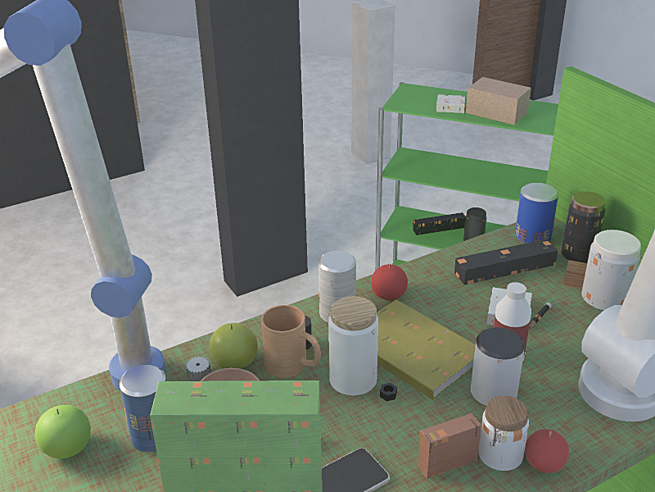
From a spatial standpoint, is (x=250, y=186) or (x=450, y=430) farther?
(x=250, y=186)

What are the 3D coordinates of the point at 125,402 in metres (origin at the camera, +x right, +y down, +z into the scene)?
(-0.290, 0.224, 1.175)

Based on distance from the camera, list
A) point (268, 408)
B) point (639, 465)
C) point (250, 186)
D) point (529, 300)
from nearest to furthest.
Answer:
point (268, 408)
point (529, 300)
point (639, 465)
point (250, 186)

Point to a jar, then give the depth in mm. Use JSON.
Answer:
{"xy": [503, 433], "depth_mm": 1143}

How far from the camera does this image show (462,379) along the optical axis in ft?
4.422

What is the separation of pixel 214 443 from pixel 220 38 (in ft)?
5.992

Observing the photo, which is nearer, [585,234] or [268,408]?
[268,408]

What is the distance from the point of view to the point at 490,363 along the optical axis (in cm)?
124.3

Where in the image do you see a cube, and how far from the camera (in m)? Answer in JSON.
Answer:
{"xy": [575, 274], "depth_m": 1.537}

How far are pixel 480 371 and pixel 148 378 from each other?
50.2 centimetres

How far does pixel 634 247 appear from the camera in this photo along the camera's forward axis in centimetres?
143.4

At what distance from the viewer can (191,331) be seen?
288.9 cm

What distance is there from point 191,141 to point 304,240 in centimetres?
131.3

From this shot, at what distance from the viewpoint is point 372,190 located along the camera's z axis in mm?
3699

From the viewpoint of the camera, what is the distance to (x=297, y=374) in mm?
1362

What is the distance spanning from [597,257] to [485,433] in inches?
17.73

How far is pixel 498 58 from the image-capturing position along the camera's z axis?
4.278 metres

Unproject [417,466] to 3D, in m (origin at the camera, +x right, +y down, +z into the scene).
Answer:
(0.132, 0.322, 1.197)

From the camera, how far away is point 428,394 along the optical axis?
4.303 ft
